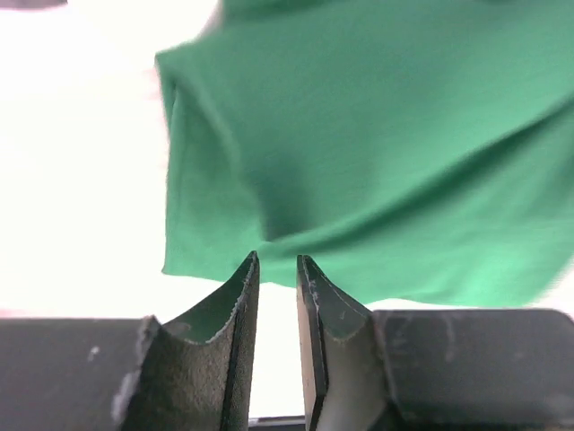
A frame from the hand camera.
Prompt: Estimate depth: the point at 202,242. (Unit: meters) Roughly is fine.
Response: approx. 0.22 m

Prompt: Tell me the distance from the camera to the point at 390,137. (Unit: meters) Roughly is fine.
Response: approx. 0.19 m

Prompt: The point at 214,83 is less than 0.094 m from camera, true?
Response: no

